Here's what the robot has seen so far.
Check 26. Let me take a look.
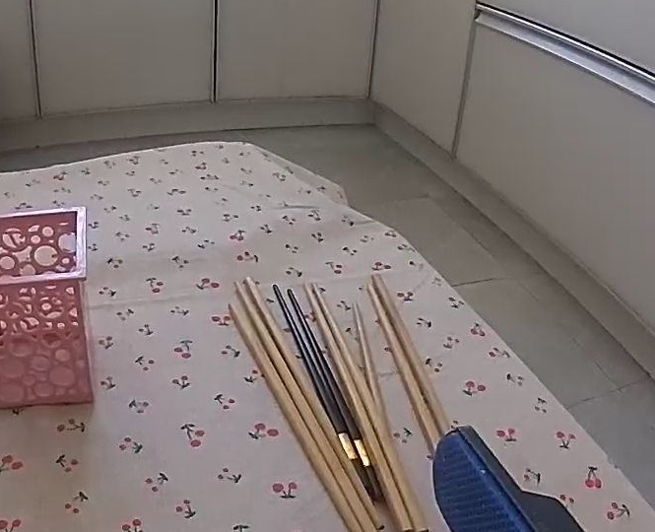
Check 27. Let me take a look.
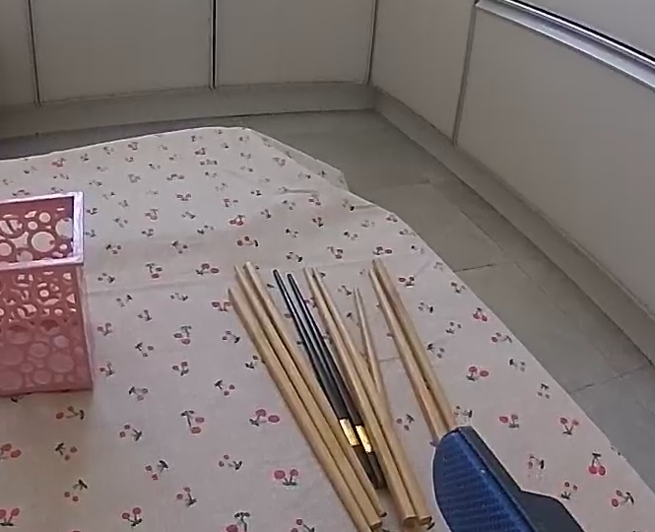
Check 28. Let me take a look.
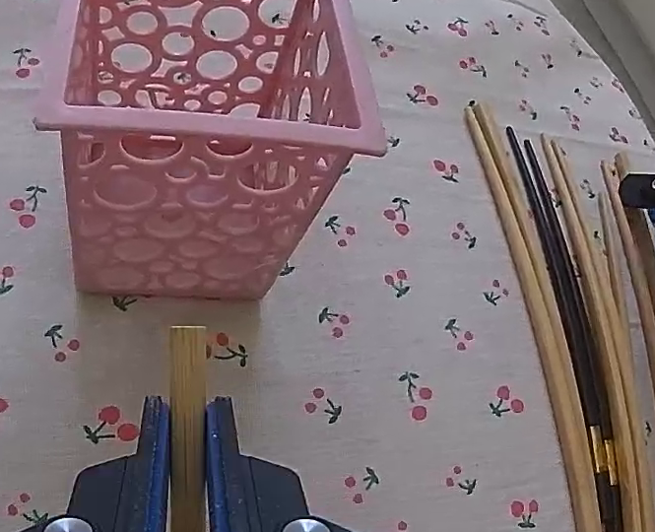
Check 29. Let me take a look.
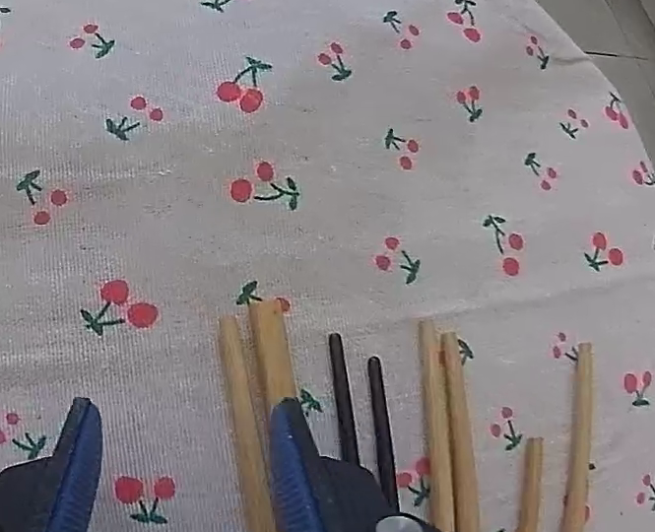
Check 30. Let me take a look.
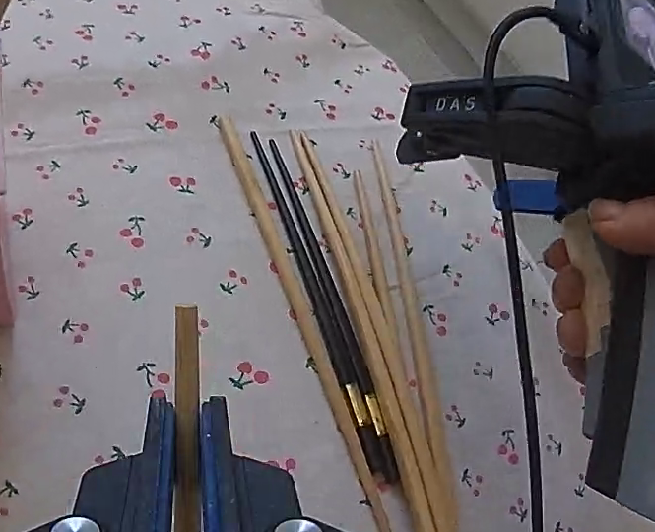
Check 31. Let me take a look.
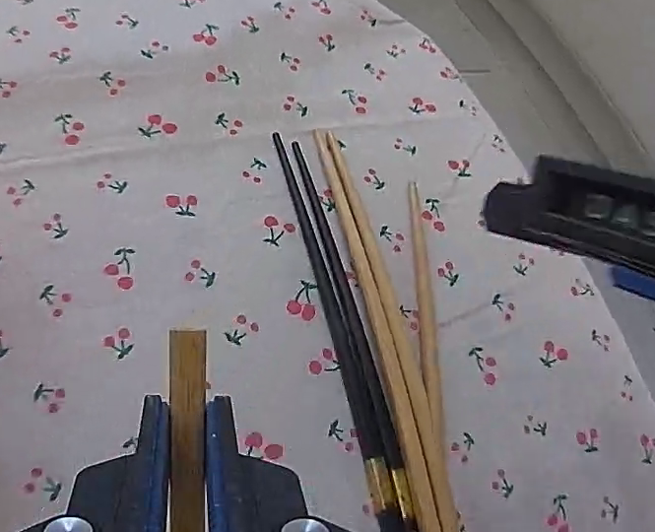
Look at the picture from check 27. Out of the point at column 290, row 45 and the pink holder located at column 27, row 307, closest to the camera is the pink holder located at column 27, row 307.
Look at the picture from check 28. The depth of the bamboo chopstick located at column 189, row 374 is 122 mm.
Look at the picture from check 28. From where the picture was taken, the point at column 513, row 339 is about 251 mm away.
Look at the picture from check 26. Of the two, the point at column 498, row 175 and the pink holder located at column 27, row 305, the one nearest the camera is the pink holder located at column 27, row 305.
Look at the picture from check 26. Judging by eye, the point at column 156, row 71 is 1279 mm from the camera.
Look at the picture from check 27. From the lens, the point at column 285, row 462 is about 328 mm away.
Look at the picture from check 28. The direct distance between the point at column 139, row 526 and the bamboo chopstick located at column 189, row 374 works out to 46 mm.
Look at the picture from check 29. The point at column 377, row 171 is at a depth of 166 mm.
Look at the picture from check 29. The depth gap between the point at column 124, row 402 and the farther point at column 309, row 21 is 39 mm.
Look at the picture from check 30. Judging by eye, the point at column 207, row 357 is 263 mm from the camera.
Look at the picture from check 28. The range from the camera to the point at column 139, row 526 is 78 mm.
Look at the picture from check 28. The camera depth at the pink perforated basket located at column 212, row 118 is 124 mm.
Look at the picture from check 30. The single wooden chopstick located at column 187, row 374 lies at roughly 125 mm from the camera.
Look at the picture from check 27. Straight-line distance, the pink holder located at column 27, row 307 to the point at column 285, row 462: 168 mm.
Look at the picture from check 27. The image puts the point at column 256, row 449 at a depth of 333 mm.
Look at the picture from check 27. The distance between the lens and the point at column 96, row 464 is 304 mm.
